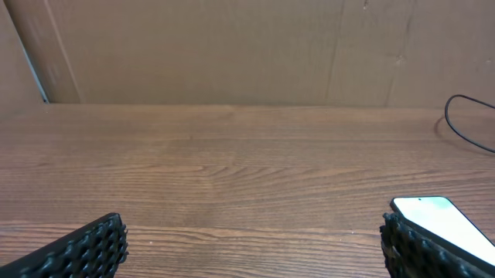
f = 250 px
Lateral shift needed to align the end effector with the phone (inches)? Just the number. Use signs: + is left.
-9
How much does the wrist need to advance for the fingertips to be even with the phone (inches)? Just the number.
6
